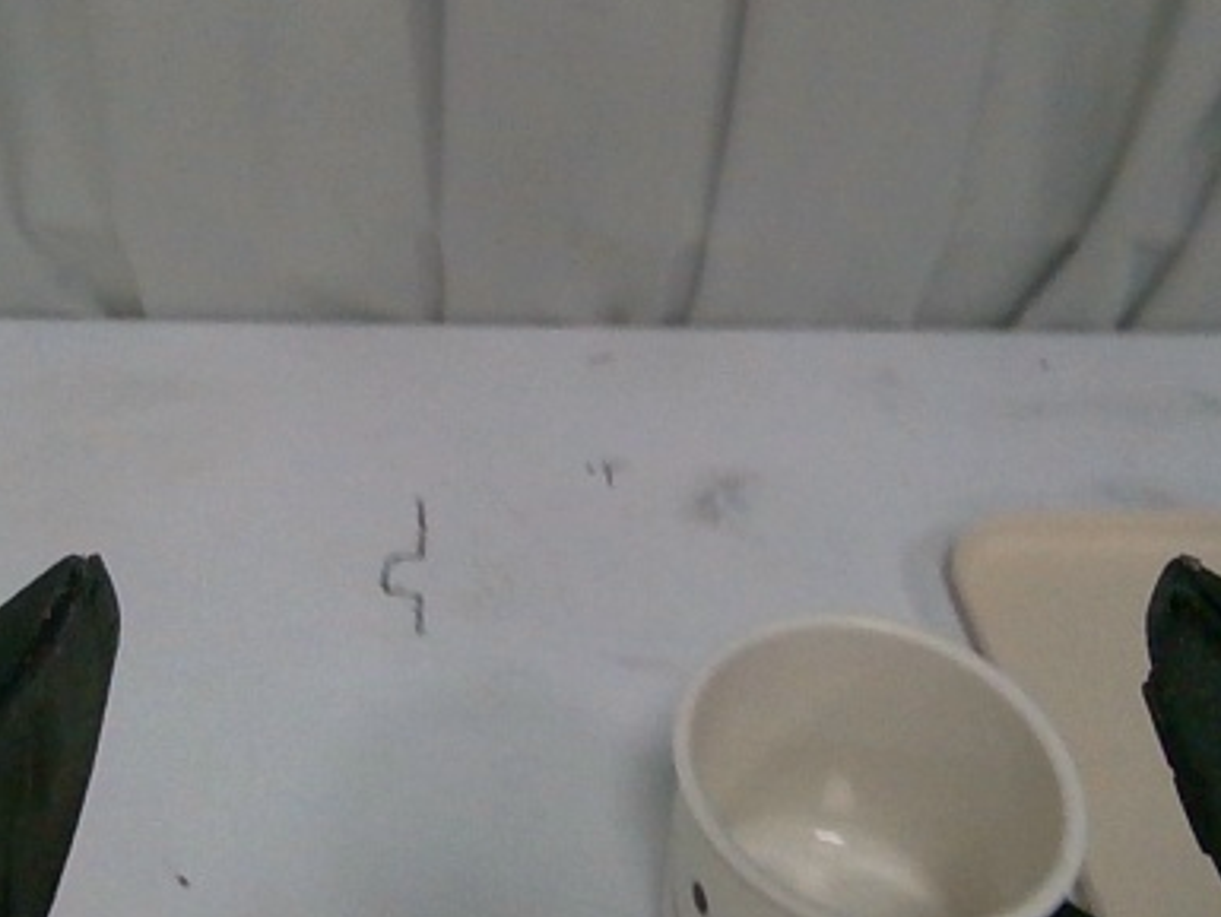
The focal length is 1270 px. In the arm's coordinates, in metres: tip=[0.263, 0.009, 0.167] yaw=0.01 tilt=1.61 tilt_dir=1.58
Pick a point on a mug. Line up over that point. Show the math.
Mug: pixel (864, 858)
Spot straight below the gripper: below the image
Offset right in the image ≈ 0.112 m
Offset up in the image ≈ 0.174 m
Image right, in the arm's axes = (cos(yaw), sin(yaw)) = (cos(0.01), sin(0.01)) = (1.000, 0.010)
Image up, in the arm's axes = (-sin(yaw), cos(yaw)) = (-0.010, 1.000)
Move = offset right * image right + offset up * image up = 0.112 * (1.000, 0.010) + 0.174 * (-0.010, 1.000) = (0.110, 0.175) m
New position = tip + move = (0.263, 0.009) + (0.110, 0.175) = (0.373, 0.184) m
Length of the move = sqrt(0.110^2 + 0.175^2) = 0.207 m
Already lined up (within 0.02 m)? 0.207 >= 0.02, so no
